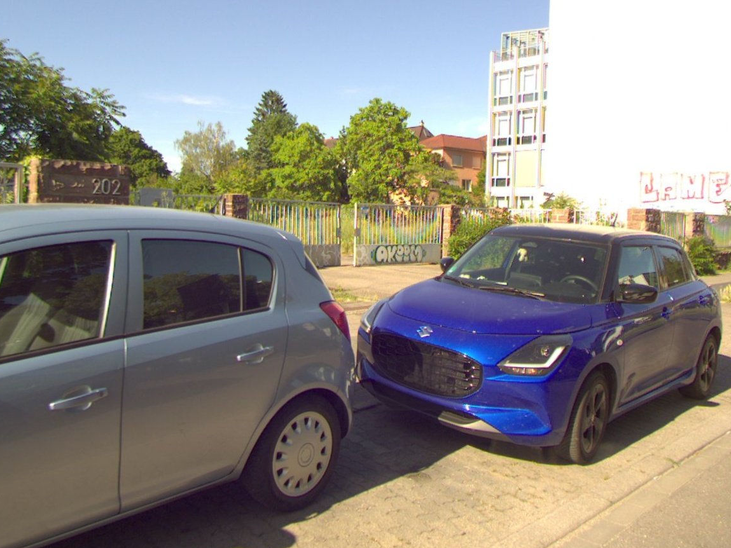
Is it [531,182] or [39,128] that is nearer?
[39,128]

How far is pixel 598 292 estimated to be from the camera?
4772 millimetres

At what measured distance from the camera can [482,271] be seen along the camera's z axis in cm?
542

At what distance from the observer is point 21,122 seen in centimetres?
1351

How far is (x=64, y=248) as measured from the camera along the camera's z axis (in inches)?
93.1

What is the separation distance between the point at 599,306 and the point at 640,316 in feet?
1.55

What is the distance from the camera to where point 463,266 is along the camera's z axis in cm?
550

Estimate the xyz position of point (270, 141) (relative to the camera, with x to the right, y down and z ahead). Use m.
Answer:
(-11.72, -15.81, 76.50)

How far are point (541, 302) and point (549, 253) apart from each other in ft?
5.90

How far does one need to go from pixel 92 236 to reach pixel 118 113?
1459 centimetres

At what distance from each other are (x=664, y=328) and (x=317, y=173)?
223 feet

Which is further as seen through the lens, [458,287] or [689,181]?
[689,181]

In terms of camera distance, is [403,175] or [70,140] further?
[403,175]

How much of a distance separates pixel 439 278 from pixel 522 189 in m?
54.5

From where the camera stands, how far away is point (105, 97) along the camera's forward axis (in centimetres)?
1552

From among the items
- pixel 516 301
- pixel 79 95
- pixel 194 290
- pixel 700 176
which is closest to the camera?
pixel 194 290

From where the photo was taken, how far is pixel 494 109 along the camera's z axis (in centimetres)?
5893

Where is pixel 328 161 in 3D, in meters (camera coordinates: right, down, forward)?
(-4.36, -12.63, 72.95)

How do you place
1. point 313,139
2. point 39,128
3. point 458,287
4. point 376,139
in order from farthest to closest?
point 313,139 > point 376,139 > point 39,128 > point 458,287

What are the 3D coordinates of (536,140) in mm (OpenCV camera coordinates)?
(14830, -11282, 56497)

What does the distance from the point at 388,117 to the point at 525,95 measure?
1317cm

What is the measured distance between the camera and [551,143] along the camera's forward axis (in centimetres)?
4714

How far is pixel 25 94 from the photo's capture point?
45.4 ft
